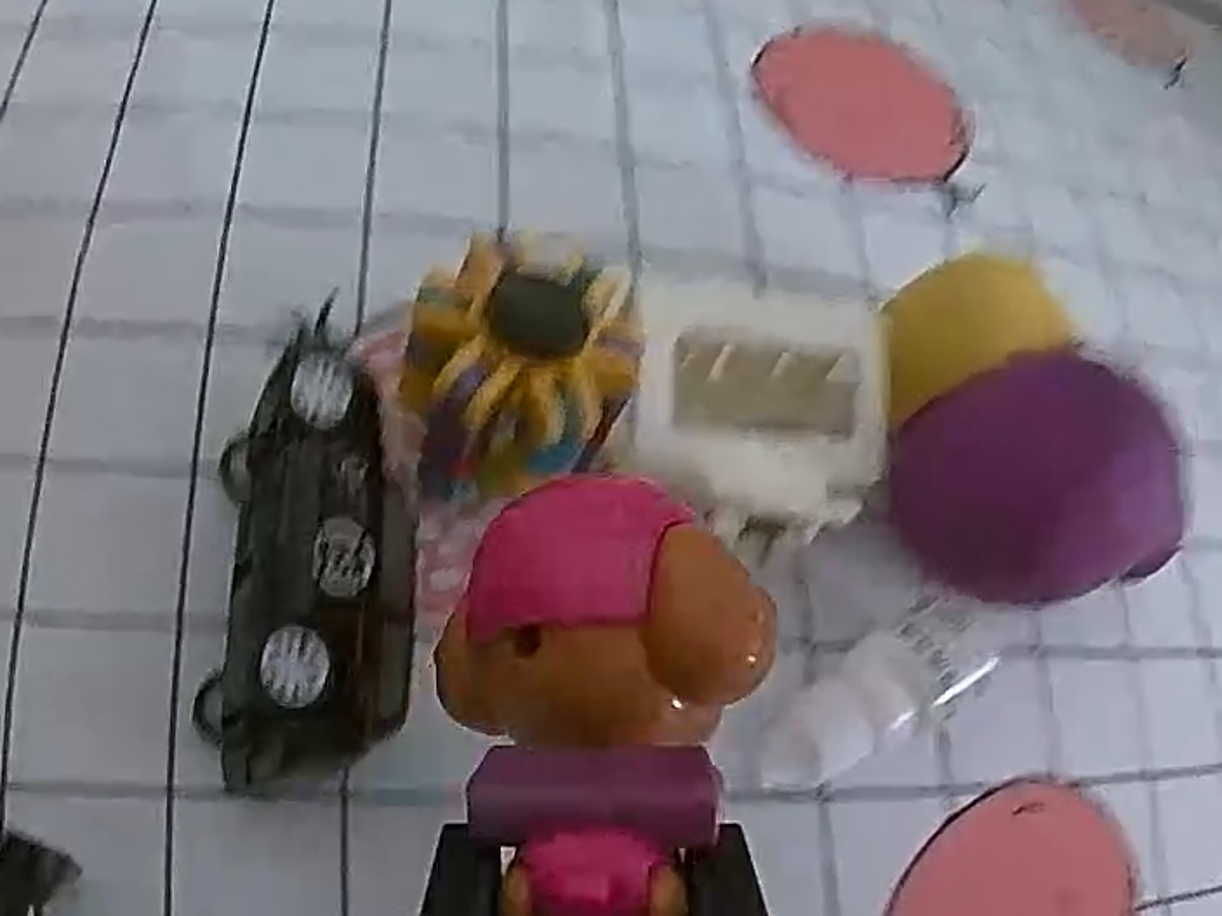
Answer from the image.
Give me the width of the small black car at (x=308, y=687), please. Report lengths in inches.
Around 1.1 in, I'd say.

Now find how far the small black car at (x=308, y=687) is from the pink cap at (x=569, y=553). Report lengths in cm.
Best guess: 5.2 cm.

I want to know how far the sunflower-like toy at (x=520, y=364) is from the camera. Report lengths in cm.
Roughly 16.5 cm.

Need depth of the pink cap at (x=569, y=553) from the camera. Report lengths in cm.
Roughly 11.3 cm from the viewpoint.

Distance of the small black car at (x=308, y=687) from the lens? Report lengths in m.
About 0.146 m from the camera.

